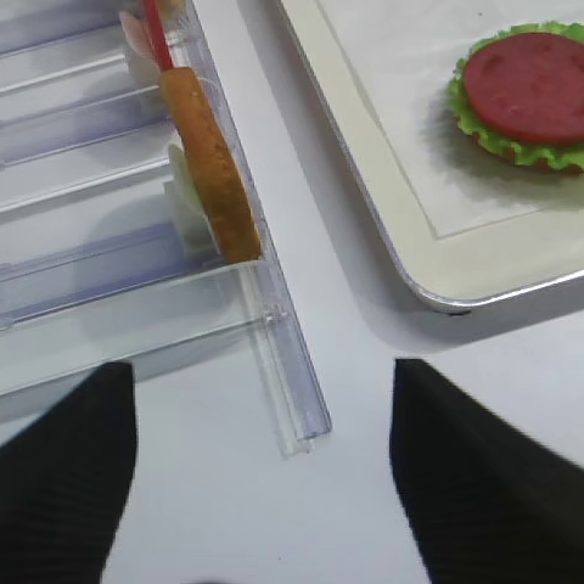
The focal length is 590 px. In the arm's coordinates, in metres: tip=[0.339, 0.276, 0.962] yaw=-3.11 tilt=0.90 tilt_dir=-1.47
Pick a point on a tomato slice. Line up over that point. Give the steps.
Tomato slice: pixel (544, 88)
Where the gripper would land: (291, 513)
Offset right in the picture ≈ 0.146 m
Offset up in the picture ≈ 0.208 m
Picture right, in the arm's axes = (cos(yaw), sin(yaw)) = (cos(-3.11), sin(-3.11)) = (-1.000, -0.032)
Picture up, in the arm's axes = (-sin(yaw), cos(yaw)) = (0.032, -1.000)
Move = offset right × picture right + offset up × picture up = 0.146 × (-1.000, -0.032) + 0.208 × (0.032, -1.000) = (-0.139, -0.213) m
Goal = tip + move = (0.339, 0.276) + (-0.139, -0.213) = (0.200, 0.063) m
Distance to move = √((-0.139)² + (-0.213)²) = 0.254 m
Lined up already (within 0.02 m)? 0.254 ≥ 0.02, so no
